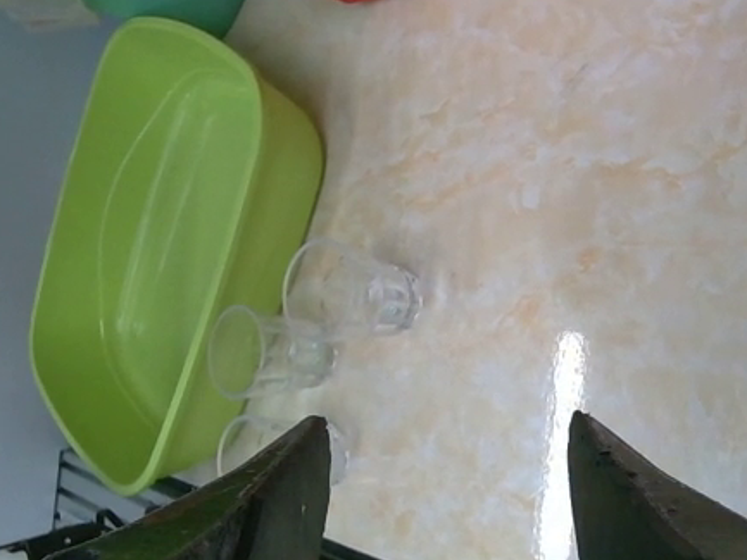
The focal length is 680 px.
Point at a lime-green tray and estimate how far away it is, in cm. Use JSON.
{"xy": [194, 178], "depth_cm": 62.8}
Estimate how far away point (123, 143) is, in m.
0.63
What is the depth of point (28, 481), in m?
0.74
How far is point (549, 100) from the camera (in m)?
0.40
